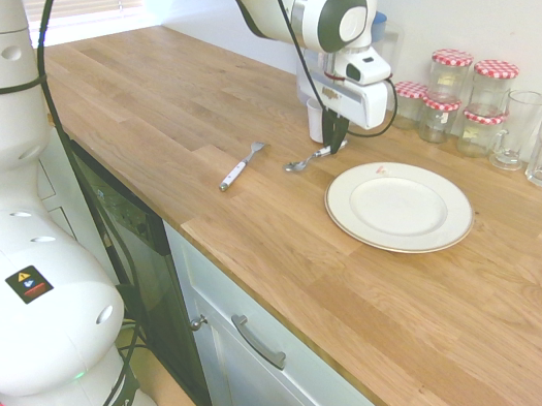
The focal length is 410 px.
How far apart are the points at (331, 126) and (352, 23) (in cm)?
23.9
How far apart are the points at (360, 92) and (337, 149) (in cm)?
16.3
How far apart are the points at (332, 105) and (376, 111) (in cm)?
9.6
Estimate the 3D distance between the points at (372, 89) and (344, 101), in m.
0.07
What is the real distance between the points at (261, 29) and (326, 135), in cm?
25.0
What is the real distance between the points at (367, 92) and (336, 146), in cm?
16.0
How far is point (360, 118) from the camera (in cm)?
70.0
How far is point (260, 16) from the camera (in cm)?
59.7
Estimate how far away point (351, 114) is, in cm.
71.5
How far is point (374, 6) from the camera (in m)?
0.63
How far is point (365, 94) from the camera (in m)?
0.66
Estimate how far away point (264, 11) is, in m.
0.59
